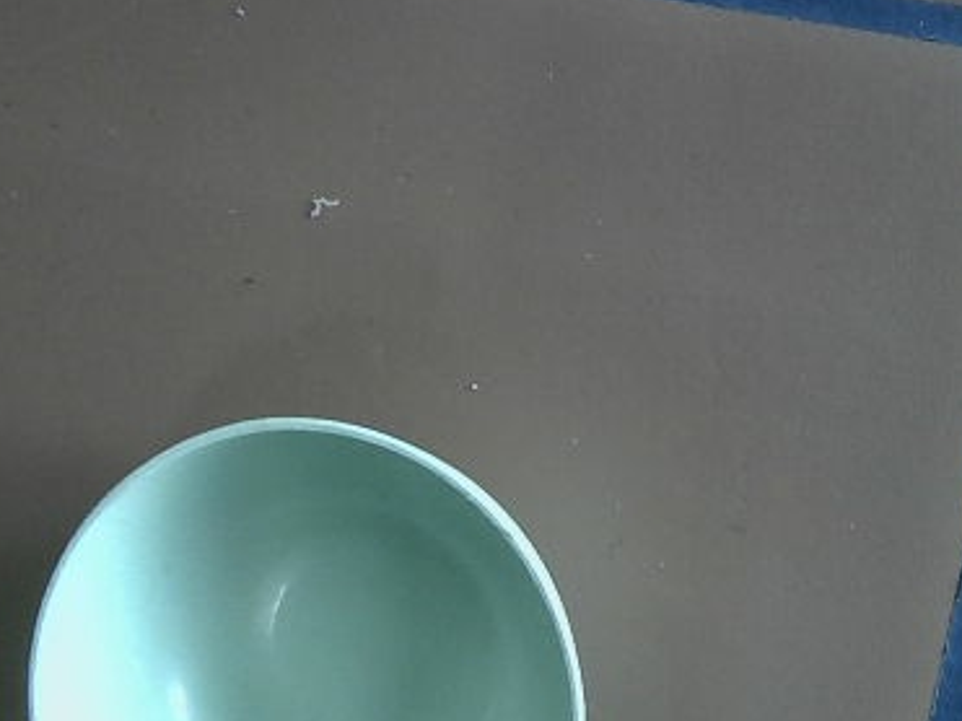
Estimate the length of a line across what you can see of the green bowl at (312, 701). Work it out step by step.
True span ≈ 13.2 cm
Edge pixels: (29, 685), (579, 685)
Span in pixels = 579 - 29 = 550 px
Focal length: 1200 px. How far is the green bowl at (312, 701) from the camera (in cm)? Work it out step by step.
Distance = focal length × true span / span in pixels = 1200 × 13.2 / 550 = 28.8 cm
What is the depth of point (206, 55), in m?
0.335
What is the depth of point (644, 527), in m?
0.316
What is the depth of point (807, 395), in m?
0.308
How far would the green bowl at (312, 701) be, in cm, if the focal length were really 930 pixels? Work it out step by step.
Distance = focal length × true span / span in pixels = 930 × 13.2 / 550 = 22.3 cm
